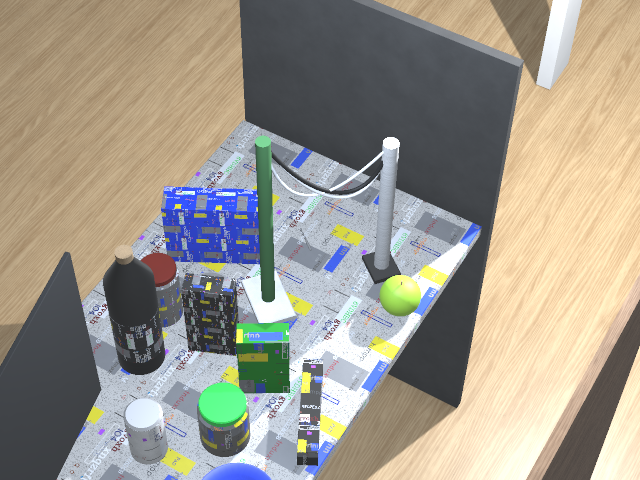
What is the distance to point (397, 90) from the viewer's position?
245.7 cm

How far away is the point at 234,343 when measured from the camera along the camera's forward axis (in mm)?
2333

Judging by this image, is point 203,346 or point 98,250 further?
point 98,250

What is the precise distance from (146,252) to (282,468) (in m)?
0.552

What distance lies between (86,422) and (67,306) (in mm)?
443

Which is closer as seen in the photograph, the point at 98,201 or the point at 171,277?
the point at 171,277

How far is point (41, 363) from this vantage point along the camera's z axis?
185.1 cm

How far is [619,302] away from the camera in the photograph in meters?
3.355

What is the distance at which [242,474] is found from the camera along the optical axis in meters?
2.199

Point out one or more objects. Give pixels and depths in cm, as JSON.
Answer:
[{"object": "bottle", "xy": [134, 313], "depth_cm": 218.7}, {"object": "box", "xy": [210, 313], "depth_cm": 226.8}]

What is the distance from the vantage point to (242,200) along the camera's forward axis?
2392mm

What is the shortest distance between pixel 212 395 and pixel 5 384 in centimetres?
50.5

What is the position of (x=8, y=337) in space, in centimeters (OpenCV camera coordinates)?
(-79.9, 25.0, 326.3)

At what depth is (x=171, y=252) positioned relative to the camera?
8.136 feet

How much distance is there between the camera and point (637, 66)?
3.919 metres

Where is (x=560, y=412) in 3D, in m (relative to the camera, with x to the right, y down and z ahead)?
(0.594, 0.426, 3.142)

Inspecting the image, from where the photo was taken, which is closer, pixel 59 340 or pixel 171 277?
pixel 59 340

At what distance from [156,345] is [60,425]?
33.6cm
